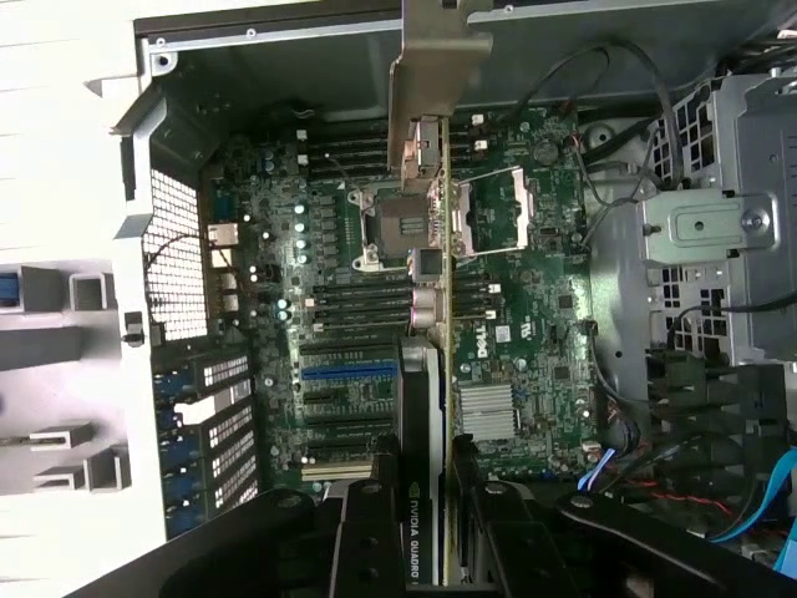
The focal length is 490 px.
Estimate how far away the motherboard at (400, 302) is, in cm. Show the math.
Physical size ≈ 31.0 cm
Opposite edges: (216, 315), (589, 289)
Size in pixels = √((589 − 216)² + (315 − 289)²) = 374 px
Depth = focal length × physical size / size in pixels = 490 × 31.0 / 374 = 40.6 cm
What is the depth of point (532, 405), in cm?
41.1
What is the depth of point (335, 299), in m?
0.41
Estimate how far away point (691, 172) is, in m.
0.36
